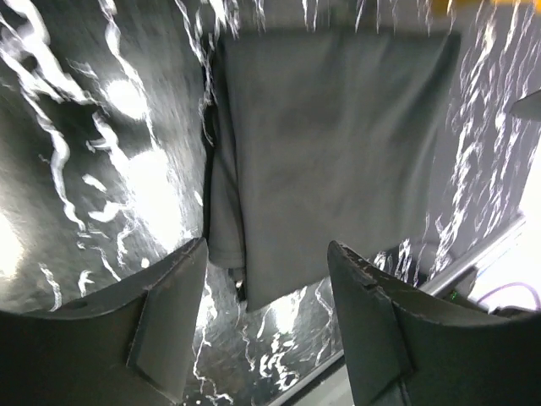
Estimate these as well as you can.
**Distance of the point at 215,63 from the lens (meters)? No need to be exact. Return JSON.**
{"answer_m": 0.21}

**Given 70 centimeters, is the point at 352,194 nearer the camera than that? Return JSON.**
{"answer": true}

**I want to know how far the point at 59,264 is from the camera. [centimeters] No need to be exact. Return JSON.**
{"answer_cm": 20}

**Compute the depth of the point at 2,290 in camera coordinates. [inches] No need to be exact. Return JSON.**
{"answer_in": 7}

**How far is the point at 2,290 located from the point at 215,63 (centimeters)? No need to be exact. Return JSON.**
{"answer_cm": 19}

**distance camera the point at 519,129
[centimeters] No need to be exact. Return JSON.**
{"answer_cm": 53}

